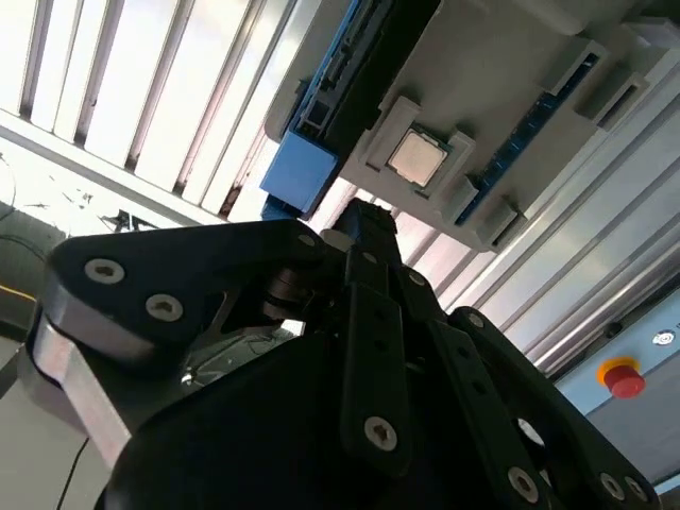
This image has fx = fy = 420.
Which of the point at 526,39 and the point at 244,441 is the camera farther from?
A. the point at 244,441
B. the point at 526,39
B. the point at 526,39
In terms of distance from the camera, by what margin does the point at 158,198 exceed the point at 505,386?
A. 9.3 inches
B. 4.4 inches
A. 9.3 inches
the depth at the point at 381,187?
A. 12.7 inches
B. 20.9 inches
A. 12.7 inches
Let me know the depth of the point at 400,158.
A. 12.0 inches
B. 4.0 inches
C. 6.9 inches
A. 12.0 inches
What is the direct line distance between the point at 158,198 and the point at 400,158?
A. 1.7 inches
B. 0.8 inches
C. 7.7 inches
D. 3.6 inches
C. 7.7 inches
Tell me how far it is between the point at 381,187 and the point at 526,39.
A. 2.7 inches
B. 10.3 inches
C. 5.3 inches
C. 5.3 inches
